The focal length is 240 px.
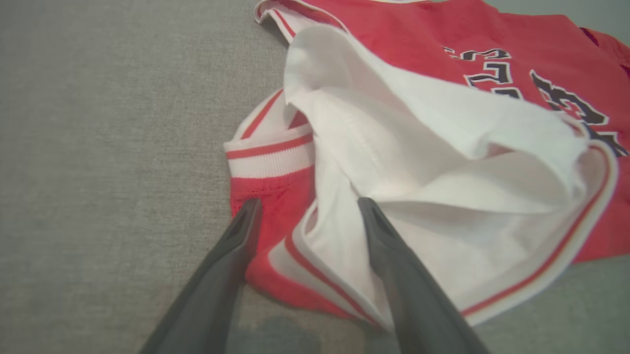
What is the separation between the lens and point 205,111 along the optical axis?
0.403 ft

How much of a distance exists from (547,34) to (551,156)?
0.26 metres

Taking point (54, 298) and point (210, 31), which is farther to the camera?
point (210, 31)

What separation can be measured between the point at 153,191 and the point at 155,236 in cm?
1.9

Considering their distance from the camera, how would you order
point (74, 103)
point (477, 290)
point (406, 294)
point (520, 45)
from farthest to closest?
point (520, 45), point (74, 103), point (477, 290), point (406, 294)

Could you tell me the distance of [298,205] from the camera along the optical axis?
0.322 ft

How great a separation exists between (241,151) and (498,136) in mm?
103

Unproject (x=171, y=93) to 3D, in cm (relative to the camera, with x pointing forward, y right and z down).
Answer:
(12.5, -7.6, -4.9)

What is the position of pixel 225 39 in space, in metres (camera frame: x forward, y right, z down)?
(0.158, -0.060, -0.097)

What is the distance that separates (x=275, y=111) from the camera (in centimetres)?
11.2

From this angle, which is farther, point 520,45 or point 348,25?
point 520,45

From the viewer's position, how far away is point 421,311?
0.192 feet

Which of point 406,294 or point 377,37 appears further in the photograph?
point 377,37

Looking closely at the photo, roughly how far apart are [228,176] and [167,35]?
11.7 cm

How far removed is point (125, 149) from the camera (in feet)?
0.34

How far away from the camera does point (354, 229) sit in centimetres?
8.7

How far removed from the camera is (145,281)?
0.273ft

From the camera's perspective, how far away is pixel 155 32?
151 millimetres

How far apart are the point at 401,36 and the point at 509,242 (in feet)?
0.55

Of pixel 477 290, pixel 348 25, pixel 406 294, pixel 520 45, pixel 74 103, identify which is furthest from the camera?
pixel 520 45

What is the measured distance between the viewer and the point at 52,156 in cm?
9.8

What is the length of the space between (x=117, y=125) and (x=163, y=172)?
37 mm

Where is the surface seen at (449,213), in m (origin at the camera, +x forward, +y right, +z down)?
(0.096, 0.054, 0.011)
